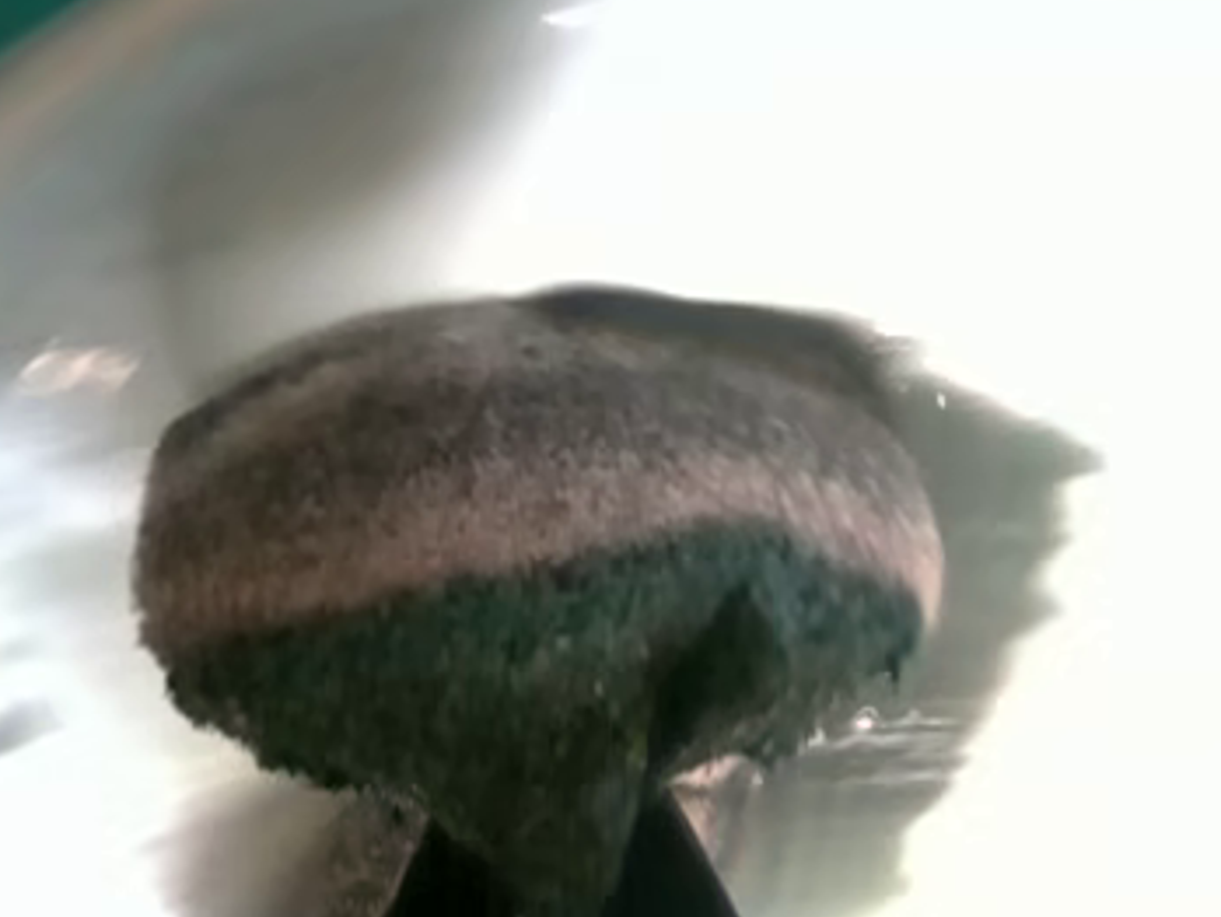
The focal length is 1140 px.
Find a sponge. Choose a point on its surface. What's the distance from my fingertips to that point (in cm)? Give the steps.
Where the fingertips would meet: pixel (542, 811), depth ≈ 9.5 cm
Sponge: pixel (544, 551), depth ≈ 8.1 cm
Ahead = object depth − fingertip depth = 8.1 − 9.5 = -1.4 cm
Right of the fingertips ≈ 0.0 cm
Down from the fingertips ≈ -2.4 cm
Distance = √(ahead² + right² + down²) = √((-1.4)² + 0.0² + (-2.4)²) = 2.8 cm
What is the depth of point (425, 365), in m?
0.084
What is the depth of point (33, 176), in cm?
7.7
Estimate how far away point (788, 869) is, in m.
0.116
